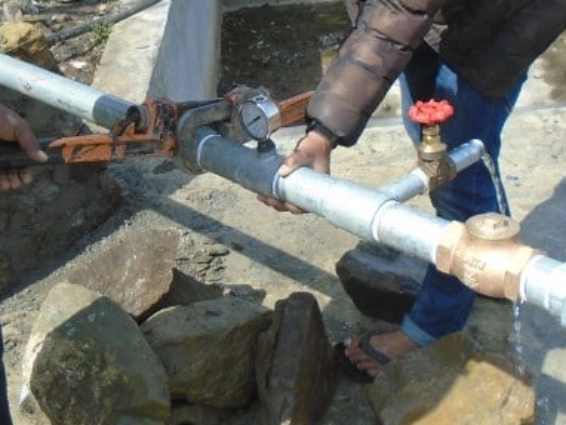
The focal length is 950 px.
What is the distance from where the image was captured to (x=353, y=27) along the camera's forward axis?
238 centimetres

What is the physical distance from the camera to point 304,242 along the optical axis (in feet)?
10.6

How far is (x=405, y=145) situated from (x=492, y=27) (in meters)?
1.43

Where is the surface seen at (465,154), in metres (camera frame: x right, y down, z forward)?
(0.38, -0.12, 2.03)

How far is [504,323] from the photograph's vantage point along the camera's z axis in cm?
286

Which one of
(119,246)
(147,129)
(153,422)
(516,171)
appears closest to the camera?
(147,129)

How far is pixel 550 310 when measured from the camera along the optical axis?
59.9 inches

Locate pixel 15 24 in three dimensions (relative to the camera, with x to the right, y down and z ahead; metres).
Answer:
(-0.94, -0.66, 3.23)

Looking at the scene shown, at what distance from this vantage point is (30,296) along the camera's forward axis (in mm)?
3054

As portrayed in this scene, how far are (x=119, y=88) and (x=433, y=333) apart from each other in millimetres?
1615

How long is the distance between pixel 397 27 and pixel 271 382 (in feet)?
3.11

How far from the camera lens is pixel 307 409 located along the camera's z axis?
245 centimetres

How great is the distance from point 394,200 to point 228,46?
5.70 m

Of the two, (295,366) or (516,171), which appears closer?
(295,366)

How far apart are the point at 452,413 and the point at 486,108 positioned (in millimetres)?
748

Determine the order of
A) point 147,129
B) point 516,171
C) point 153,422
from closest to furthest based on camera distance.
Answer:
point 147,129 < point 153,422 < point 516,171

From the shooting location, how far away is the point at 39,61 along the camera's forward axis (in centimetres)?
331

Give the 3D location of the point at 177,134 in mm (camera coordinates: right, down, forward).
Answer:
(-227, -168, 2010)

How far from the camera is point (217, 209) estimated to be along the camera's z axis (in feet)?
11.1

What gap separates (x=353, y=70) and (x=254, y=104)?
0.74 feet

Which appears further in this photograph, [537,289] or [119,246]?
[119,246]

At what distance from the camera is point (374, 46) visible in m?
2.03
